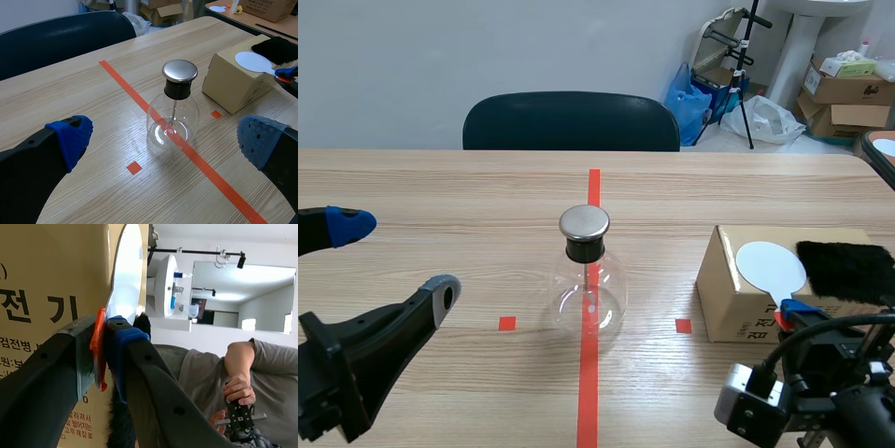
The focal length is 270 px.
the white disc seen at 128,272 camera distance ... 14.3 cm
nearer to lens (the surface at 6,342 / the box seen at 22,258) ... the box seen at 22,258
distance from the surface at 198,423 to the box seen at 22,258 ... 10.5 cm
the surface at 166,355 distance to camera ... 109.9 cm
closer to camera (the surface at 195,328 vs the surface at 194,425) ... the surface at 194,425
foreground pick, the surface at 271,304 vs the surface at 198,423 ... the surface at 198,423
